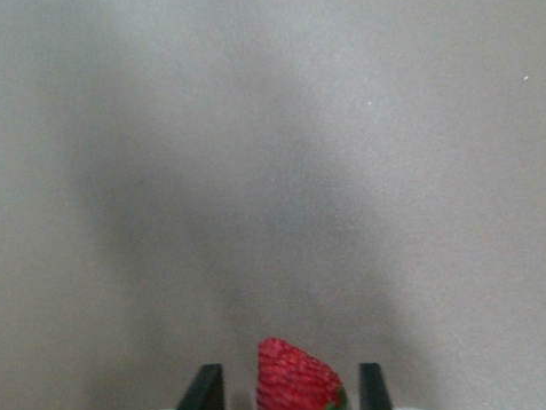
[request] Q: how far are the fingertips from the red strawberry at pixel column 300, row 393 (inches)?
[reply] 0.3 in away.
